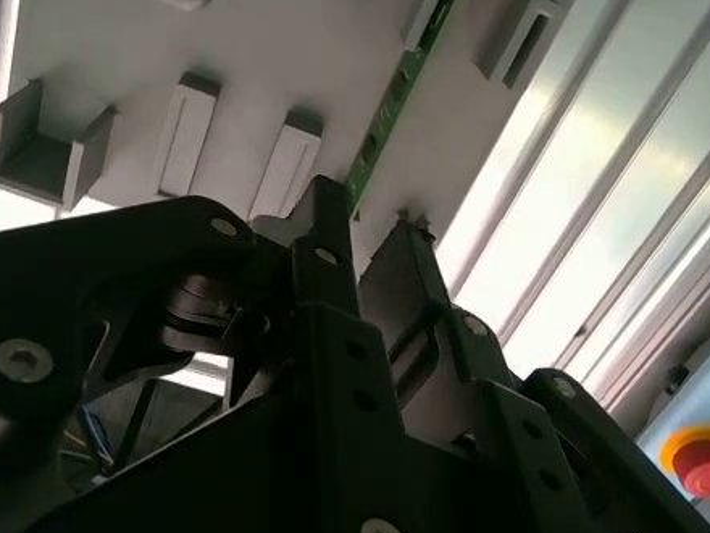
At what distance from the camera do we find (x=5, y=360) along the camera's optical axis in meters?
0.07

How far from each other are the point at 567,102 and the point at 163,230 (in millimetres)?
230

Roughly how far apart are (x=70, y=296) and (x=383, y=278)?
83 mm

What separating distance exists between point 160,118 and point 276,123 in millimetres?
51

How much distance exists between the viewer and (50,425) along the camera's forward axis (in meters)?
0.07

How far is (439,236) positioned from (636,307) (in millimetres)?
118

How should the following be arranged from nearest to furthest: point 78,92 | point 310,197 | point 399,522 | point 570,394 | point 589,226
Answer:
point 399,522, point 570,394, point 310,197, point 78,92, point 589,226

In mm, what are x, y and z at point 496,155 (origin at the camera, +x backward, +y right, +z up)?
(-298, 65, 51)

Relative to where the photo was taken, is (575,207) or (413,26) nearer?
(413,26)

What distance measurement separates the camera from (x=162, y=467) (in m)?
0.07

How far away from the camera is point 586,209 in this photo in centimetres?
31.4

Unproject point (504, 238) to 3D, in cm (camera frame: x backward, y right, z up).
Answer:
(-32.2, 7.4, 1.4)

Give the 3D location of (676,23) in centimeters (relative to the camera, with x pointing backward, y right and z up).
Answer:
(-26.7, 13.1, 9.9)

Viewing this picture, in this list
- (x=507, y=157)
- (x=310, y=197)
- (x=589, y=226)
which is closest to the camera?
(x=310, y=197)

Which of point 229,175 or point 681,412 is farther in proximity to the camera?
point 681,412

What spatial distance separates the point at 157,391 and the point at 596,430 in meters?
1.40

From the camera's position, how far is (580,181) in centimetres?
30.5

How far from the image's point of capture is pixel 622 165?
301 millimetres

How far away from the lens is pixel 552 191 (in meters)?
0.31

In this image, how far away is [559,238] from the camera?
322 millimetres

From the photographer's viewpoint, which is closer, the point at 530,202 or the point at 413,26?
the point at 413,26

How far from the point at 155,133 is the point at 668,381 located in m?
0.29

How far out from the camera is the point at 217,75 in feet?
0.88
